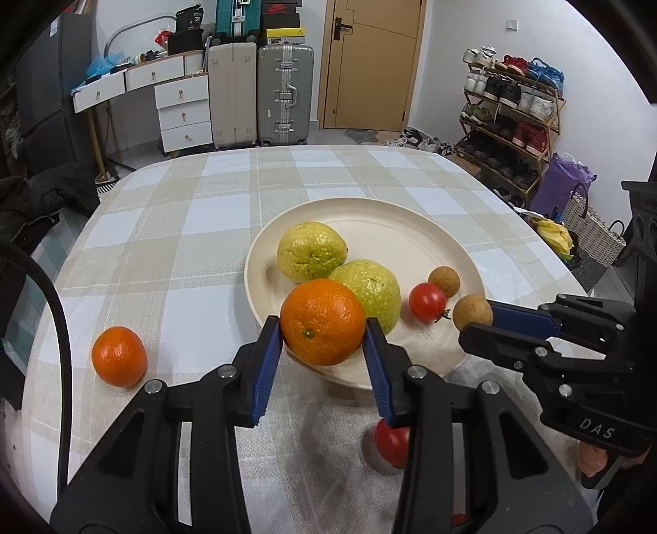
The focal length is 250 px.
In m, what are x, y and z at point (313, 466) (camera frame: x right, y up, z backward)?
(-0.005, -0.129, -0.117)

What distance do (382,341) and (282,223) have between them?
0.553 ft

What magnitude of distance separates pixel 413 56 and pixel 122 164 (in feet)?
11.512

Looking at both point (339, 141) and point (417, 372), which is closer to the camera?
point (417, 372)

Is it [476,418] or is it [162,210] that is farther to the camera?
[162,210]

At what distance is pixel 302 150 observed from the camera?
435 mm

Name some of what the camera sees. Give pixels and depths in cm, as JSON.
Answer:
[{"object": "shoe rack", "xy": [509, 119], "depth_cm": 122.0}, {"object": "cream plate", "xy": [411, 230], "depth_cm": 27.5}, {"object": "red tomato", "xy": [427, 302], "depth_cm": 18.7}]

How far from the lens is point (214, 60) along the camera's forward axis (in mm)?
1236

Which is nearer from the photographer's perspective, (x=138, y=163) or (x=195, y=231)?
(x=195, y=231)

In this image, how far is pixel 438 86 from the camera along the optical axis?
7.385ft

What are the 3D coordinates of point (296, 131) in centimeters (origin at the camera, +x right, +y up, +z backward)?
(-20.4, 101.6, -185.3)

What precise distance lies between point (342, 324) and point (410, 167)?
1.402ft

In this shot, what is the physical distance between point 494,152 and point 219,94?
207.4 centimetres

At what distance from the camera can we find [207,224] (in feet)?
0.894

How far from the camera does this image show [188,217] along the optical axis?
0.919ft

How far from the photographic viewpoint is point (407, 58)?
2.290 metres

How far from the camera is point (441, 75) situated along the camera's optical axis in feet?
6.948

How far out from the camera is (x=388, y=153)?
1.583 ft
